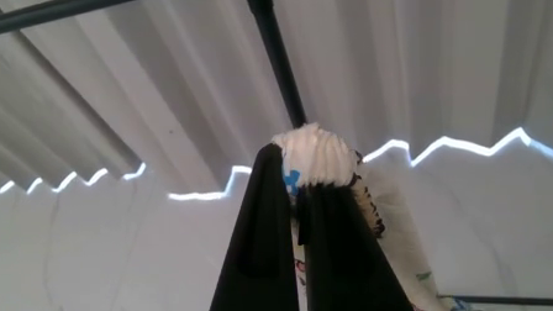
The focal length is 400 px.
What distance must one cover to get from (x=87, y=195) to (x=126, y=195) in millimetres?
204

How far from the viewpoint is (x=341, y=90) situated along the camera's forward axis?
137.3 cm

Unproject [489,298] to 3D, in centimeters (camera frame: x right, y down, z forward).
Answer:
(58.8, 39.5, 112.9)

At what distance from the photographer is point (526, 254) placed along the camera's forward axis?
1.179 m

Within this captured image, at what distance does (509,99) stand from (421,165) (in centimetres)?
34.6

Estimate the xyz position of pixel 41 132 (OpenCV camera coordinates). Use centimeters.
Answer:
(-94.4, -9.2, 156.7)

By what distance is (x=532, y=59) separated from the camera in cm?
124.7

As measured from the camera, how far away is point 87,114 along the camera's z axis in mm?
1545

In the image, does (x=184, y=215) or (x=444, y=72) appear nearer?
(x=444, y=72)

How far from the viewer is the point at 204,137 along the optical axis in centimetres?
148.8

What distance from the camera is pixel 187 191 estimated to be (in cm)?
165.1

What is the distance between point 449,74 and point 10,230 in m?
1.887

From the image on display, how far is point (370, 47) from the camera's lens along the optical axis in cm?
125.3

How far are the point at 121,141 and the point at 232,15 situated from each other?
2.782 ft

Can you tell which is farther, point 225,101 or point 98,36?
point 225,101

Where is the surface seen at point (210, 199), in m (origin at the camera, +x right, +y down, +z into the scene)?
(-0.262, 0.176, 1.594)

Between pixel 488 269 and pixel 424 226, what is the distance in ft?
0.702

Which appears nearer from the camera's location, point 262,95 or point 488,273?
point 488,273

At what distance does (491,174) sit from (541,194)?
0.482 ft

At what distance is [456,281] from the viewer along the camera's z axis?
1185 mm

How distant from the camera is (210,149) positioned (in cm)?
153.6
